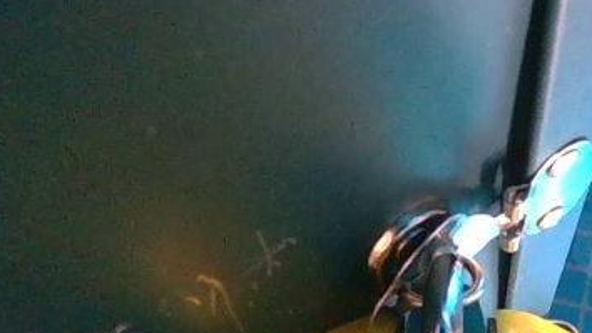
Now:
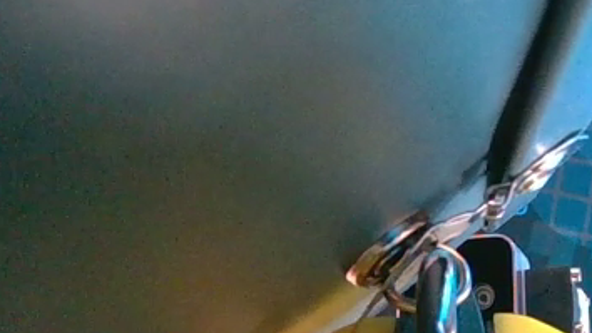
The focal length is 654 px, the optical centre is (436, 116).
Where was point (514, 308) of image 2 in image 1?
out of view
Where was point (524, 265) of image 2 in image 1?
out of view
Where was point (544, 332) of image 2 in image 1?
on the gripper
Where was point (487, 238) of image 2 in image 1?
out of view
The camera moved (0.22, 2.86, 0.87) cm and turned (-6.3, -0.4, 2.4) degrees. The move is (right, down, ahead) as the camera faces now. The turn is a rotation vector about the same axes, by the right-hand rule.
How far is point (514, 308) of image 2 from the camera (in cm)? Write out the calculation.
In image 1: out of view, so can't triangulate
Estimated depth ≈ 21.3 cm
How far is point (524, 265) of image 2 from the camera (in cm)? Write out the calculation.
In image 1: out of view, so can't triangulate
Estimated depth ≈ 22.9 cm
